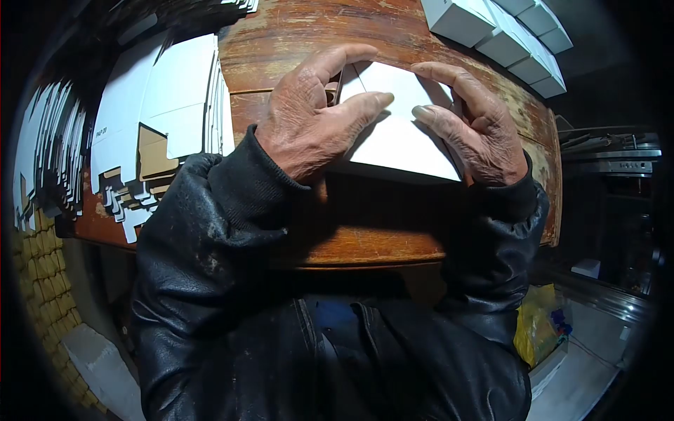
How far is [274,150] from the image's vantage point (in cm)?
12.0

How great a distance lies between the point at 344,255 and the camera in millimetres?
241

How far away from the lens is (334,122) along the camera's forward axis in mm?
127

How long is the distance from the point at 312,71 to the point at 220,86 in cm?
15.6

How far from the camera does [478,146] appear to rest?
139 mm

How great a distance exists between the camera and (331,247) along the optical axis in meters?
0.237

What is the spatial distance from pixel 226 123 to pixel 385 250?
0.777 feet

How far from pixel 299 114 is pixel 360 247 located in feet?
0.545

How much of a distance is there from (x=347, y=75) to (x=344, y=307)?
31.3cm

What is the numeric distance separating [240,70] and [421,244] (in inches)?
12.48

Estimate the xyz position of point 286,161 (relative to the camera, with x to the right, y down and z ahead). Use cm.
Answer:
(-3.0, -2.8, 12.4)

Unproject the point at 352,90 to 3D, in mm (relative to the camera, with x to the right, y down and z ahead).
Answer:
(12, -93, 151)

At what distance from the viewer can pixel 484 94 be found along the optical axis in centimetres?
11.9

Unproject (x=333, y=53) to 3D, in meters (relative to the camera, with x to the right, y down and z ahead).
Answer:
(-0.003, -0.105, 0.119)

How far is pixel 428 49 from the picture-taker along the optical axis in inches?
9.70

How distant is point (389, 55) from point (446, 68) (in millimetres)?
147

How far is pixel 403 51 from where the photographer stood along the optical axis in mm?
239

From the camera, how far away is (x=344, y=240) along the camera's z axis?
24.0 centimetres
